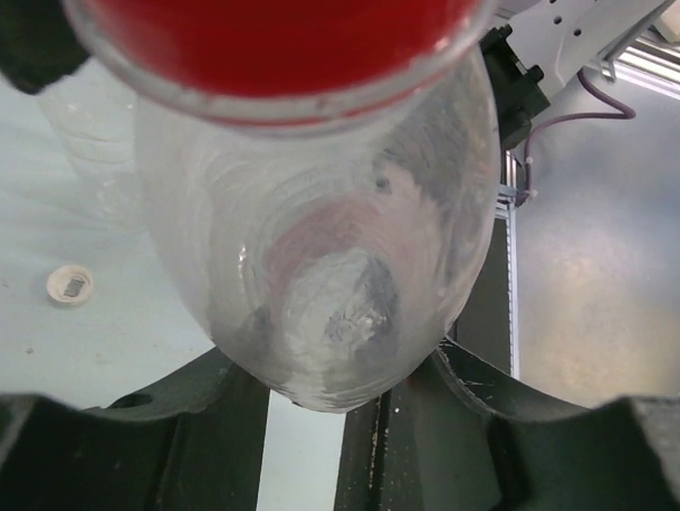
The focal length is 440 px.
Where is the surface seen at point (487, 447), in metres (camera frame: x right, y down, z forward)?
(0.021, 0.027, 0.060)

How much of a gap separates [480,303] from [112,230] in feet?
1.139

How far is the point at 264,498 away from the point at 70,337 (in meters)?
0.193

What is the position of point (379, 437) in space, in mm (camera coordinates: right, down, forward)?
(33, 153, 362)

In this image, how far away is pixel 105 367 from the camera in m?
0.334

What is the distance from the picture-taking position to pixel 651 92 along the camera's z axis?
663mm

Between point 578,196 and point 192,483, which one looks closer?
point 192,483

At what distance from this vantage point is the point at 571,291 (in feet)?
1.538

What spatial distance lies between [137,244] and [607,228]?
0.521 meters

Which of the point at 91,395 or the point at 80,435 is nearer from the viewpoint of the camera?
the point at 80,435

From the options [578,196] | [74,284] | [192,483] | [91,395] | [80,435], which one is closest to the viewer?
[80,435]

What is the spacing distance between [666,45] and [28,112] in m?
0.923

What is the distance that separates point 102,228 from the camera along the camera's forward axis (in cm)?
37.5

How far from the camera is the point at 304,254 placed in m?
0.070

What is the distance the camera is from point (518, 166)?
0.518m

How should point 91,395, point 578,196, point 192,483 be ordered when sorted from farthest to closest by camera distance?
1. point 578,196
2. point 91,395
3. point 192,483

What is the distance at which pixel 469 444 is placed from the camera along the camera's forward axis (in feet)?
0.225

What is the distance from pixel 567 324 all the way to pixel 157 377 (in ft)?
1.308

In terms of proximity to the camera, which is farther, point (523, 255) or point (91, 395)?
point (523, 255)

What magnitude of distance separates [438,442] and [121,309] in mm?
328

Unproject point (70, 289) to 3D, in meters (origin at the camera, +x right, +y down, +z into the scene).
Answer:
(-0.215, 0.027, 0.349)

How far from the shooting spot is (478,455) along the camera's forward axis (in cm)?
6.4

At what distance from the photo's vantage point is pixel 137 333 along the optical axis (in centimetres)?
34.9
